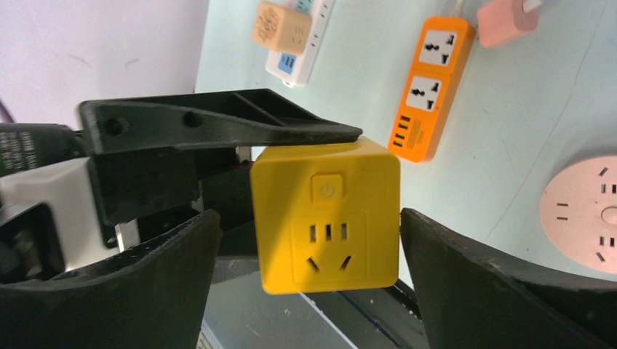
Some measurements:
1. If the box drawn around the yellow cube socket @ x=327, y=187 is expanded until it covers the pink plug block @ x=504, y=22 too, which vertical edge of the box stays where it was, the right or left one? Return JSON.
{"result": "left"}
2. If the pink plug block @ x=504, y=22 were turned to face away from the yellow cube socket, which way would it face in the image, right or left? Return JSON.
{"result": "right"}
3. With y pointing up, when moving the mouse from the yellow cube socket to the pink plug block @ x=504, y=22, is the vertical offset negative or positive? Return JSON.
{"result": "positive"}
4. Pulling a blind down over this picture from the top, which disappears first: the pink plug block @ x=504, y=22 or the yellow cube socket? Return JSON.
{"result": "the pink plug block"}
